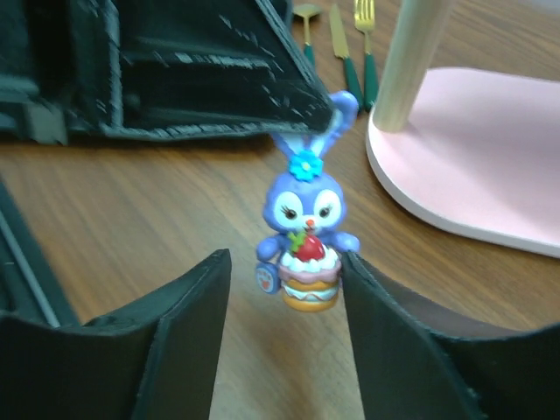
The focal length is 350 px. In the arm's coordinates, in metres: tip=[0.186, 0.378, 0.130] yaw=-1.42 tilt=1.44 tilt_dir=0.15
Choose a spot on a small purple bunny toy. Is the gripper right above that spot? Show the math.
Small purple bunny toy: at (304, 209)
Going straight down, the gripper lands at: (283, 256)
Error right in the picture ≈ 0.009 m
Error up in the picture ≈ 0.013 m
Picture right, in the arm's axes = (cos(yaw), sin(yaw)) = (cos(-1.42), sin(-1.42)) = (0.150, -0.989)
Picture up, in the arm's axes = (-sin(yaw), cos(yaw)) = (0.989, 0.150)
Move = error right × picture right + error up × picture up = 0.009 × (0.150, -0.989) + 0.013 × (0.989, 0.150) = (0.014, -0.007) m
New position = tip + move = (0.186, 0.378) + (0.014, -0.007) = (0.200, 0.371) m
Distance to move = √(0.014² + (-0.007)²) = 0.016 m
Lined up (within 0.02 m)? 0.016 < 0.02, so yes
